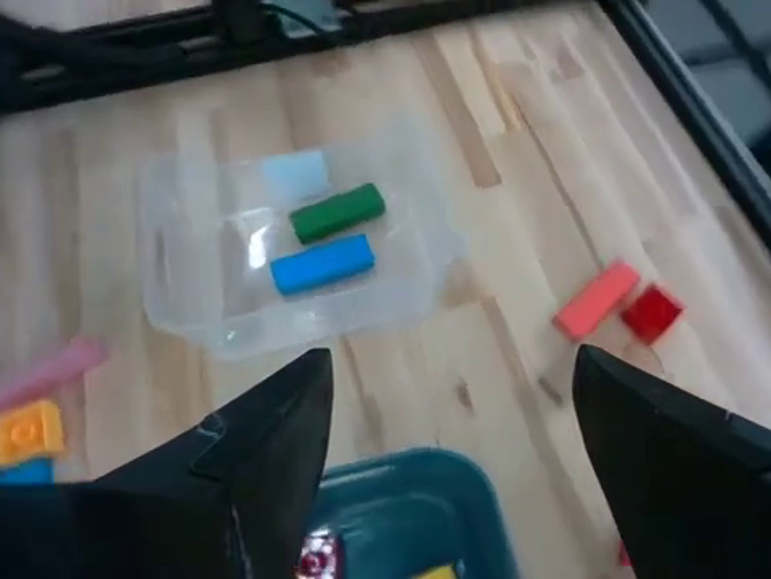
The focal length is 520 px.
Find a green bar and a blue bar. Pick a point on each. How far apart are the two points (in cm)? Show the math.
Green bar: pixel (338, 211), depth ≈ 41.5 cm
Blue bar: pixel (322, 262), depth ≈ 39.6 cm
Offset across the image ≈ 4.3 cm
Depth offset = 41.5 - 39.6 = 1.9 cm
Straight-line distance = sqrt(offset across the image^2 + depth offset^2) = sqrt(4.3^2 + 1.9^2) = 4.7 cm
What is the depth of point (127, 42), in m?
0.502
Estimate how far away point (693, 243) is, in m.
0.429
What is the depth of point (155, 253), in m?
0.419
